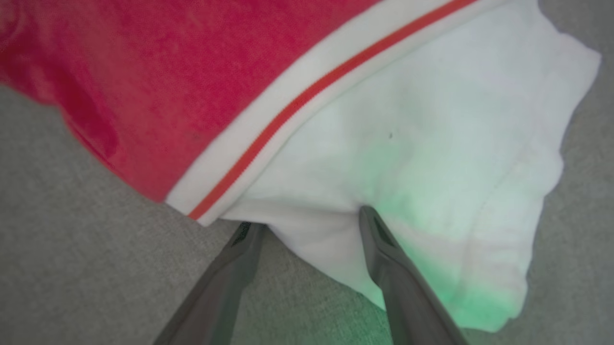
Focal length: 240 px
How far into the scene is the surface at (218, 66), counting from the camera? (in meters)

0.094 meters

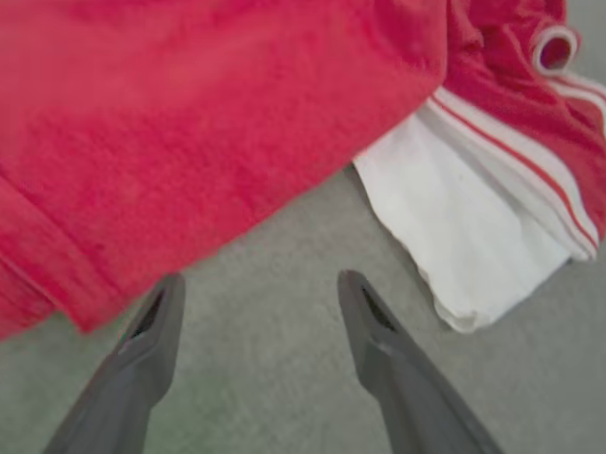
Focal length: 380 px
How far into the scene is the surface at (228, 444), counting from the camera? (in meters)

0.131 meters

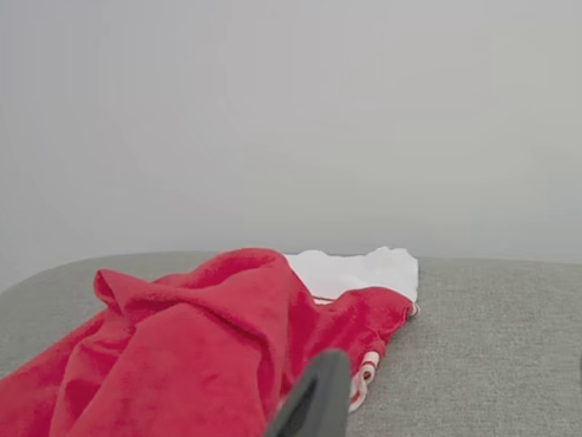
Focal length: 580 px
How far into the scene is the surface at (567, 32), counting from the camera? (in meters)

0.470 meters

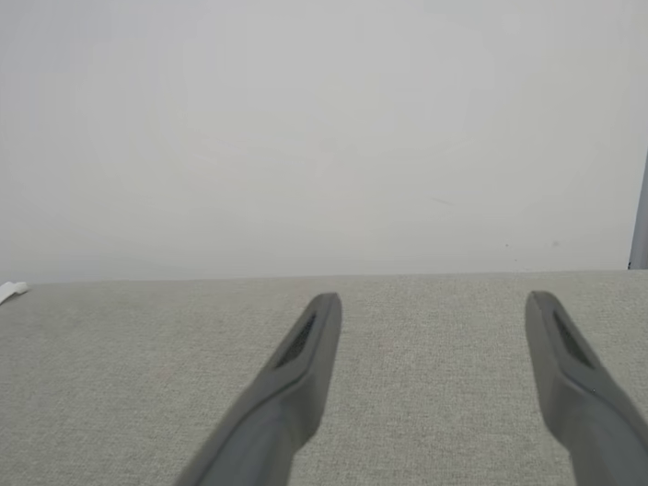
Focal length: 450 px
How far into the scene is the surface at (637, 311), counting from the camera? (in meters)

0.332 meters

